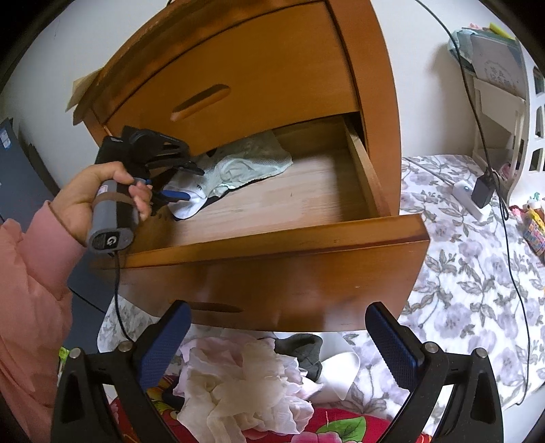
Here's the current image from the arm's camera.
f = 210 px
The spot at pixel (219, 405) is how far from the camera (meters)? Relative to the camera, the spot at pixel (219, 405) sits at a depth of 0.146 m.
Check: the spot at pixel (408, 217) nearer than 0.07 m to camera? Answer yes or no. no
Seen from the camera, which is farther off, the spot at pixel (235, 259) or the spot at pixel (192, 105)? Of the spot at pixel (235, 259) and the spot at pixel (192, 105), the more remote from the camera is the spot at pixel (192, 105).
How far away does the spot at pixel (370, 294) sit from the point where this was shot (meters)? The range from the camera to the spot at pixel (370, 294) is 0.128 m.
